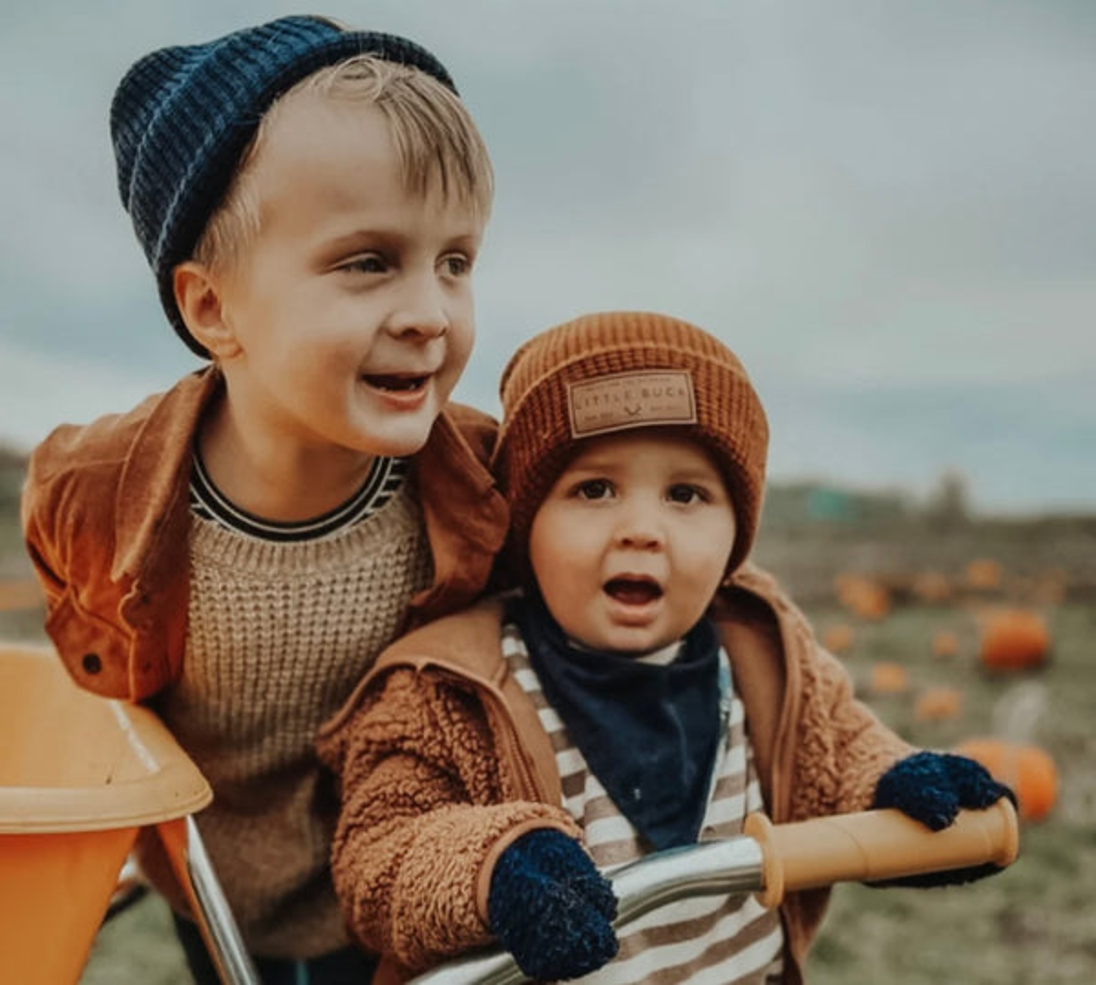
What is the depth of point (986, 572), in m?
7.605
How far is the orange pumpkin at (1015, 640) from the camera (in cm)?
557.4
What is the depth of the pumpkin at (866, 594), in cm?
685.5
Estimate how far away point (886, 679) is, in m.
5.098
